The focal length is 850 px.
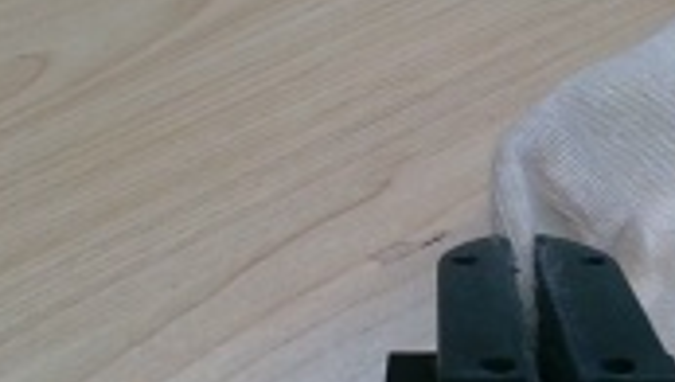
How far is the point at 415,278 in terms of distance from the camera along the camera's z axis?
0.189 metres

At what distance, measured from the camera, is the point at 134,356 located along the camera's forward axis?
18.0 cm

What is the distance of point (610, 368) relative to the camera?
0.078m

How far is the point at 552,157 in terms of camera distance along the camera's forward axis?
14.5cm

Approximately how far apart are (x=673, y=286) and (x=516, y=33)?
13.8 cm

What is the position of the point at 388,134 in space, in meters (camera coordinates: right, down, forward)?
(0.014, -0.014, 0.220)

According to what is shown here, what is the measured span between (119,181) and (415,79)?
3.22 inches

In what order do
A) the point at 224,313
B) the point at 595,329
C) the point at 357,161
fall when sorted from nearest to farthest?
1. the point at 595,329
2. the point at 224,313
3. the point at 357,161

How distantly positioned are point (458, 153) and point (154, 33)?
98 millimetres

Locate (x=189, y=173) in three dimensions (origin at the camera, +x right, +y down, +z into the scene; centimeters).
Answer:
(-3.6, -0.4, 21.4)

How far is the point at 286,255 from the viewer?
19.5 centimetres

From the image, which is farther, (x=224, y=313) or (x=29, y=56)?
(x=29, y=56)

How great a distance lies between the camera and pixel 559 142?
0.146 meters

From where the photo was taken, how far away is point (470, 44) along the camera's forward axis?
0.244 meters

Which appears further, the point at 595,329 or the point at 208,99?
the point at 208,99

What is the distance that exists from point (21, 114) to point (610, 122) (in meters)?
0.155

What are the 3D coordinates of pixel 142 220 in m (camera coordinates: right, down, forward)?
(-0.045, 0.007, 0.205)

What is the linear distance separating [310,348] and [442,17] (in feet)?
0.389

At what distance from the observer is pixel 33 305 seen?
0.190 meters

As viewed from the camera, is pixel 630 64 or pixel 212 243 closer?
pixel 630 64

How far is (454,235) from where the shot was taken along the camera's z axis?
19.7cm

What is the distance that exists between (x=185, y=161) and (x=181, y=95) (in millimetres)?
25

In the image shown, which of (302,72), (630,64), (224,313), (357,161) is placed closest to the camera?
(630,64)
